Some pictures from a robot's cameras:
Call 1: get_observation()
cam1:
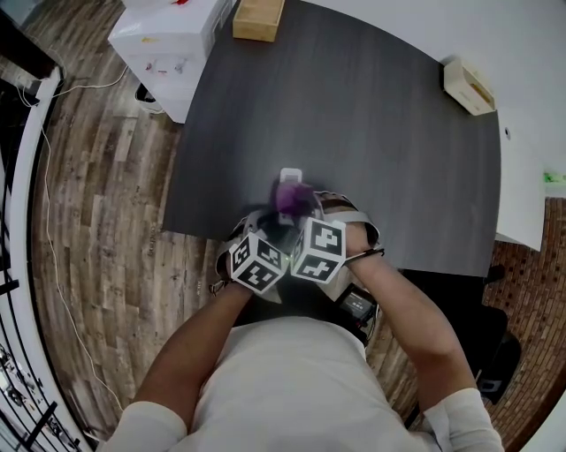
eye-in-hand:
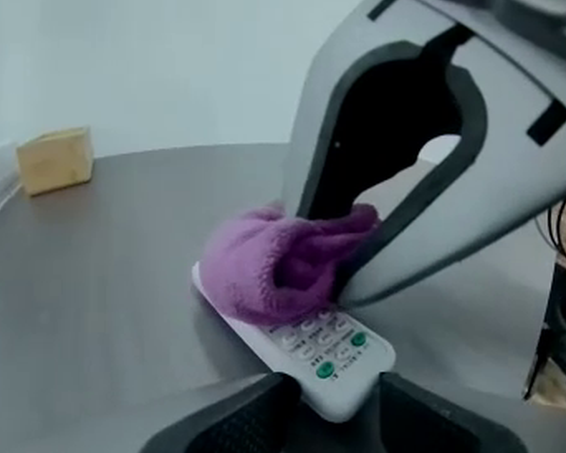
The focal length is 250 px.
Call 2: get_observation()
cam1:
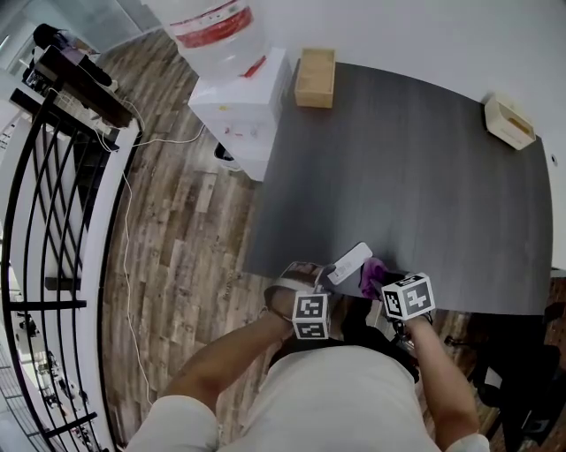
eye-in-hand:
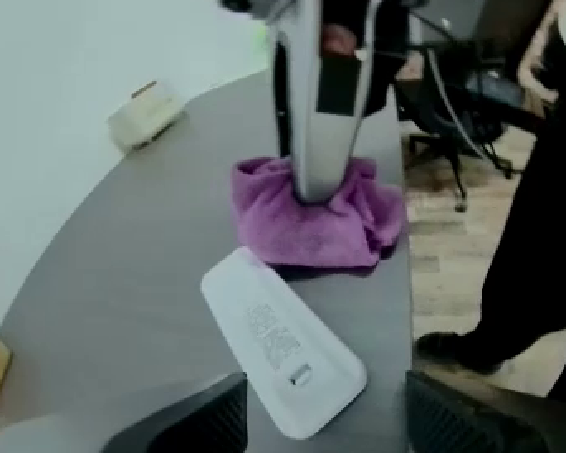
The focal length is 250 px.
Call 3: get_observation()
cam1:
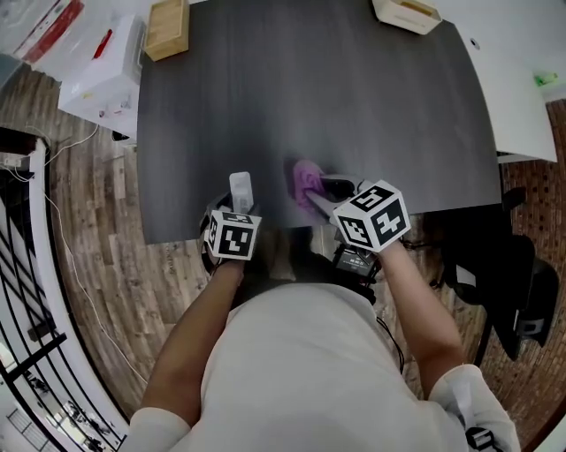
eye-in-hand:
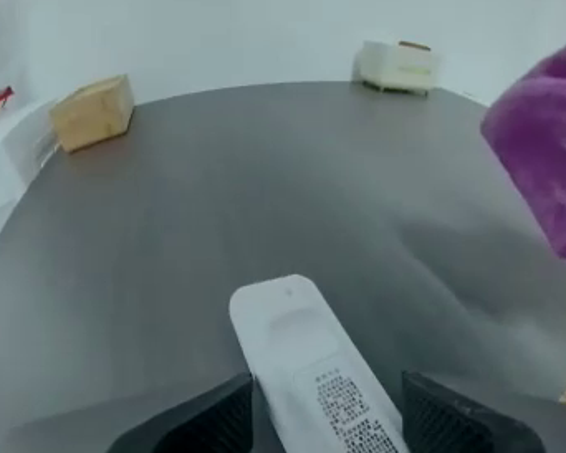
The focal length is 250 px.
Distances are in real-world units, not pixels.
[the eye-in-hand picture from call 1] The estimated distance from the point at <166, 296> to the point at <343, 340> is five inches.
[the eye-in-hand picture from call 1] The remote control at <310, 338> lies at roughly four inches from the camera.
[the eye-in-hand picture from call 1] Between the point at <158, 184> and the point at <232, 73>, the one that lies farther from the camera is the point at <232, 73>.
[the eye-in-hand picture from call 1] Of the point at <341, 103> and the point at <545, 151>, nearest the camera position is the point at <545, 151>.
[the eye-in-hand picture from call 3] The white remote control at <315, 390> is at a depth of three inches.
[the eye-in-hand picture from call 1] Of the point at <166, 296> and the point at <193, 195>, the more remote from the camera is the point at <193, 195>.
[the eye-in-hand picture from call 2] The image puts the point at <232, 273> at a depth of seven inches.
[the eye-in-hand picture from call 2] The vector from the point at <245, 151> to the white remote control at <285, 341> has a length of eleven inches.
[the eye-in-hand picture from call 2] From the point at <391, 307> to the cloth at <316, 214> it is three inches.
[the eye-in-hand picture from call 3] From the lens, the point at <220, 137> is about fourteen inches away.
